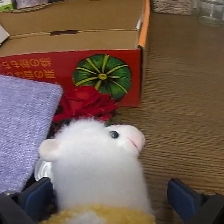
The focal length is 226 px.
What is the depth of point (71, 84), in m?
0.23
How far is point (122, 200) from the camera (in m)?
0.10
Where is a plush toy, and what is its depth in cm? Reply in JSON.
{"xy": [100, 167], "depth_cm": 11.2}
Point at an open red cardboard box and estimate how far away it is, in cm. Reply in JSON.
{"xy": [38, 70], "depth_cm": 21.9}
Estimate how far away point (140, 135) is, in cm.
13.3
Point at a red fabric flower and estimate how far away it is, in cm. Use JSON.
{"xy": [88, 103], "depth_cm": 19.8}
